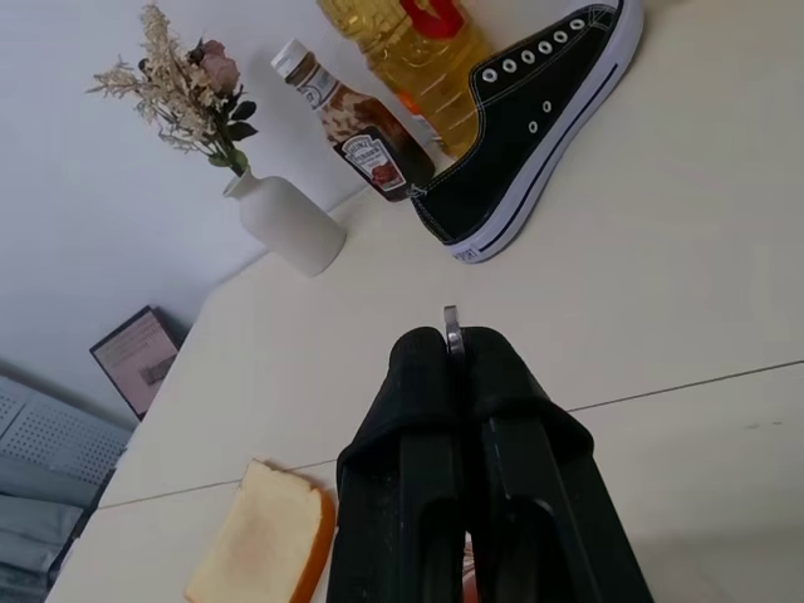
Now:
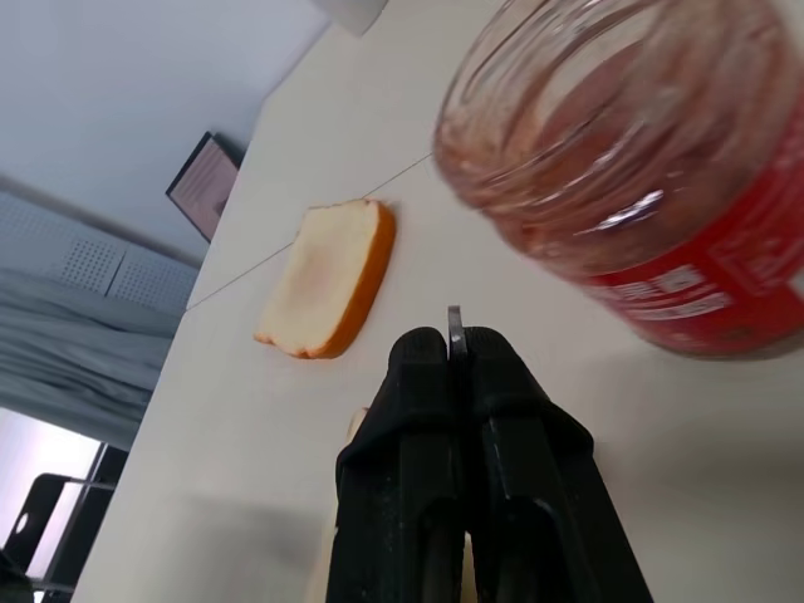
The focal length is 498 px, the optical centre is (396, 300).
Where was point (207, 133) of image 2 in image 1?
[147, 307]
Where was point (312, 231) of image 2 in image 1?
[254, 492]
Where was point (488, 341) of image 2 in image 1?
on the gripper
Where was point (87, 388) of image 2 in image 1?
out of view
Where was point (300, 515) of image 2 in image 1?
out of view
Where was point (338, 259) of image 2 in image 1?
[280, 543]
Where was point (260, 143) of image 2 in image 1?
[203, 339]
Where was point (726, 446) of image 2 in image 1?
out of view
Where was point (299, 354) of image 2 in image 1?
out of view
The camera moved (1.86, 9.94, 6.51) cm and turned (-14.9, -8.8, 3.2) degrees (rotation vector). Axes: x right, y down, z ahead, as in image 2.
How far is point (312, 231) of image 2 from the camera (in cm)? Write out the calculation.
Match in image 1: (254, 492)
Lens distortion: small
With the camera's turn undone = (254, 492) rotated by (14.9, 8.8, -3.2) degrees = (347, 355)
Parallax in y = 355 - 231 = 124 px
Pixels from centre = 355 - 300 = 55 px
Depth = (focal length * move down - pixels from centre * move ahead) / parallax = (498 * 9.94 - 55 * 6.51) / 124 = (4950.12 - 358.05) / 124 = 4592.07 / 124 = 37.0 cm
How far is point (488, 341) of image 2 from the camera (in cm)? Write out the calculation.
Match in image 1: it moves with the camera, so can't triangulate
Depth ≈ 8.8 cm
